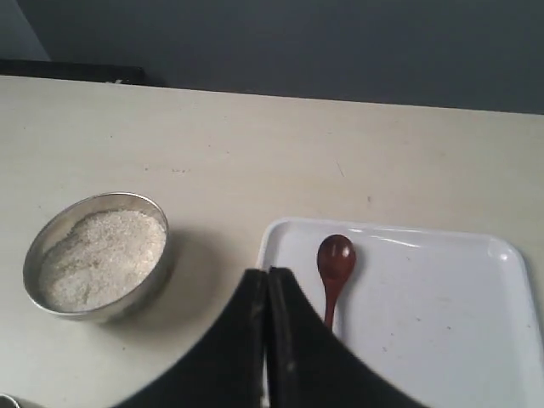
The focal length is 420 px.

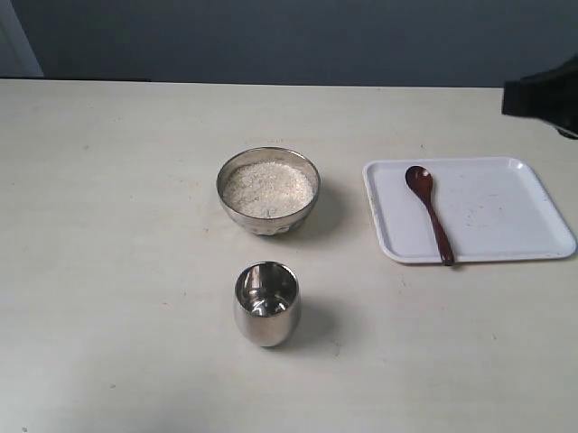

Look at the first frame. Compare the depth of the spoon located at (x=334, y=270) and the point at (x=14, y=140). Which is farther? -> the point at (x=14, y=140)
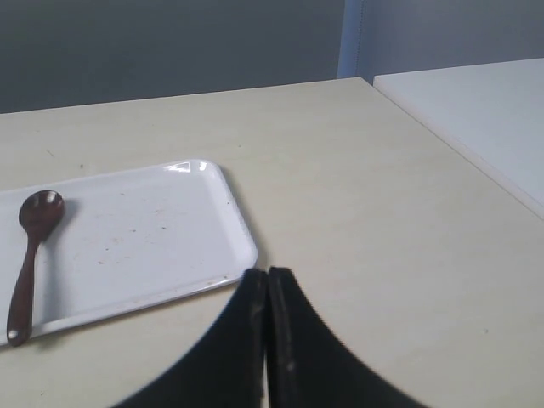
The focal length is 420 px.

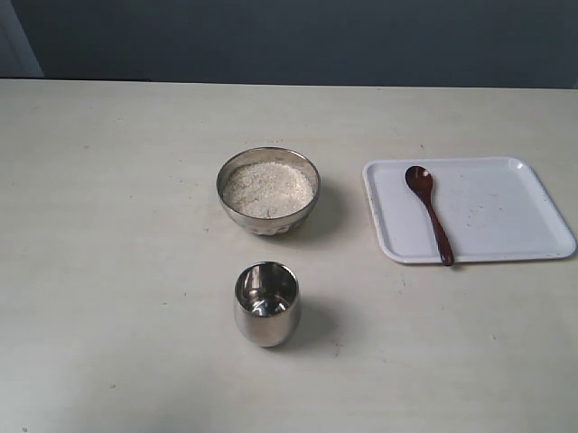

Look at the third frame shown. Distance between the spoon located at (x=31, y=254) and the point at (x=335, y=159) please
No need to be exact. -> 33 cm
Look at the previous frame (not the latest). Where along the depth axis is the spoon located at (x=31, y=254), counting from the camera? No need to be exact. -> 36 cm
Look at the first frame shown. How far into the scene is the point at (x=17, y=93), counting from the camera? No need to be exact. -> 73 cm
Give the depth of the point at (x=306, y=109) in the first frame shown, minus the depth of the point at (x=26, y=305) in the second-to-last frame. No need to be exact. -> 31 cm
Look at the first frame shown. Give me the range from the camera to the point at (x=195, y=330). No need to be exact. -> 41 cm
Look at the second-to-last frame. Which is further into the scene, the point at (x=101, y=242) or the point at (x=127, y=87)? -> the point at (x=127, y=87)
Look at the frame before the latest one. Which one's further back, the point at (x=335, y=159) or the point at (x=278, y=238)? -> the point at (x=335, y=159)
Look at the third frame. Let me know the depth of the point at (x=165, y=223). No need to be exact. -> 41 cm
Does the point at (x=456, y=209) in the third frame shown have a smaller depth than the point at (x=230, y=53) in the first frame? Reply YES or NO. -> YES
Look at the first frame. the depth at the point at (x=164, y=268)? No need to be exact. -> 41 cm
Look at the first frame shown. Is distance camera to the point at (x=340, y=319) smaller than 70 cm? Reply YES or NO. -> YES
